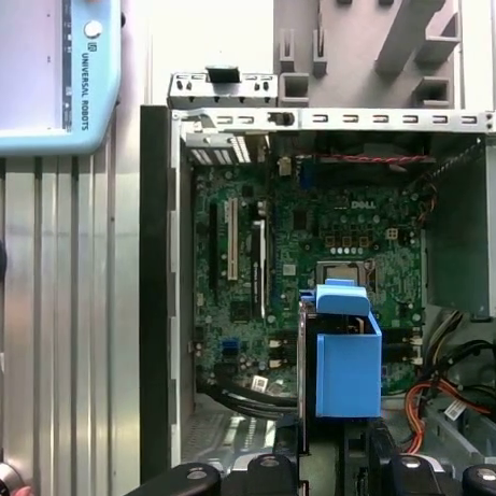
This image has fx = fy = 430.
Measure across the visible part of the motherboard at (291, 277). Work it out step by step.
Physical span ≈ 24.4 cm
Edge pixels: (196, 277), (422, 277)
Span in the image = 422 − 196 = 226 px
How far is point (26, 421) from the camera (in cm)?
45.7
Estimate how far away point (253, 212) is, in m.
0.452
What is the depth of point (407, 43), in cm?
42.2
